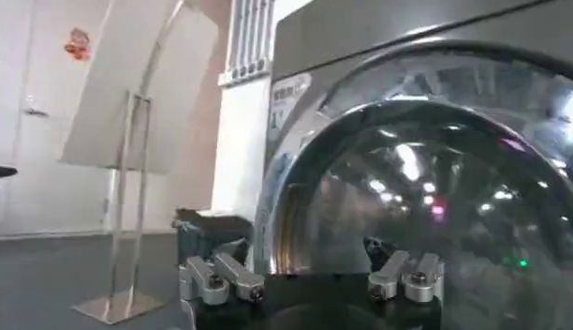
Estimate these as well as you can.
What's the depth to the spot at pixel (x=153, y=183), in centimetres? 328.0
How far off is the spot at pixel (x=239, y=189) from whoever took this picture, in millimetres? 2095
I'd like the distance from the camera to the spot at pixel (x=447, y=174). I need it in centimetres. 38.3
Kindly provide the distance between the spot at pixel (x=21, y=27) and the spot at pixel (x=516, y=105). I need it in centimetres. 365.5
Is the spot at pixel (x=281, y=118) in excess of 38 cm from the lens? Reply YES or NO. YES
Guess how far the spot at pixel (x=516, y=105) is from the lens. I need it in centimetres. 31.7
